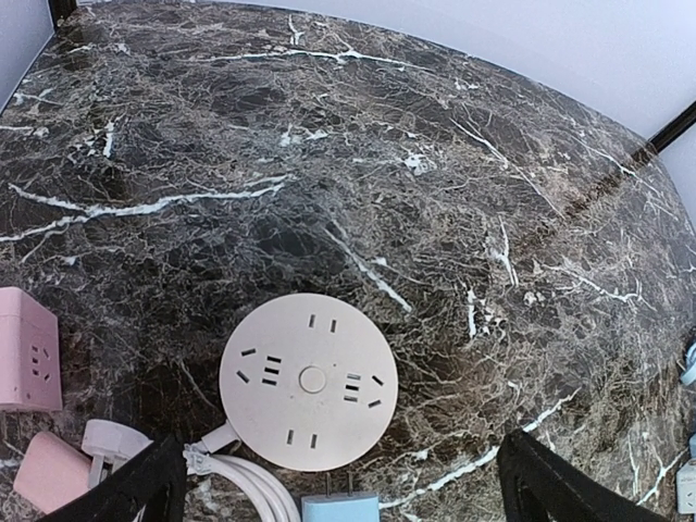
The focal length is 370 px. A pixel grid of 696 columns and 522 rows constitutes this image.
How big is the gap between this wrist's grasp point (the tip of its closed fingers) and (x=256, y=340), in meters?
0.114

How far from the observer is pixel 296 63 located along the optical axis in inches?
13.58

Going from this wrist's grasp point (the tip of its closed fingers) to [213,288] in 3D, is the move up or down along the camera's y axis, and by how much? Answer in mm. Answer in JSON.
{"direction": "up", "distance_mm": 37}

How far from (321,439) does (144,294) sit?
140 millimetres

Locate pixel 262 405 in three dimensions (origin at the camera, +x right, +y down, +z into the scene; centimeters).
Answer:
(-3.9, 7.4, 18.2)

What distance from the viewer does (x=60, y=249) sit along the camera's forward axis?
207mm

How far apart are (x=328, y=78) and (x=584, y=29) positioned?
449mm

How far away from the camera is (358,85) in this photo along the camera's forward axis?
0.355m

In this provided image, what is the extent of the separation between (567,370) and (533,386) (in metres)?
0.048

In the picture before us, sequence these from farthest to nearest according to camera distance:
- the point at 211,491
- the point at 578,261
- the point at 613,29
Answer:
the point at 613,29, the point at 578,261, the point at 211,491

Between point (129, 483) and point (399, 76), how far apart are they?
42.6cm

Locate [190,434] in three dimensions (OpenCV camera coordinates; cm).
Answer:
(-8.6, 9.9, 18.9)

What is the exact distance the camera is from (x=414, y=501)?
0.670 ft

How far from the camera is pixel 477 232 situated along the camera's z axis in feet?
1.026

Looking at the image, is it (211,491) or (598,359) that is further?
(598,359)

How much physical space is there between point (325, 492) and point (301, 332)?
0.100 meters

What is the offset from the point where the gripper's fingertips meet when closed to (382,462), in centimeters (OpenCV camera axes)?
(2.5, 7.2, 11.9)

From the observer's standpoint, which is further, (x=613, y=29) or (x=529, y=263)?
(x=613, y=29)

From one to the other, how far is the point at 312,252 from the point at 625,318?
14.16 inches

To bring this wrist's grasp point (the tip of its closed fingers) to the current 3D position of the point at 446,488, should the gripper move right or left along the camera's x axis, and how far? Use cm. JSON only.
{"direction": "right", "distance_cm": 7.0}

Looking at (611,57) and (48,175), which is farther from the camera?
(611,57)

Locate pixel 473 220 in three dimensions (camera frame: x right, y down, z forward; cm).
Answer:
(12.0, -3.8, 31.7)

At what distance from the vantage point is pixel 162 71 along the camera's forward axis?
0.297 metres

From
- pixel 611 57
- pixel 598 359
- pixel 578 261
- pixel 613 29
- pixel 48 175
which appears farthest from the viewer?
pixel 611 57

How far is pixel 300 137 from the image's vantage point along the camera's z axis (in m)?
0.302

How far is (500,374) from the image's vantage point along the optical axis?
0.261 m

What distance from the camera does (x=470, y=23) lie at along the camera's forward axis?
444 millimetres
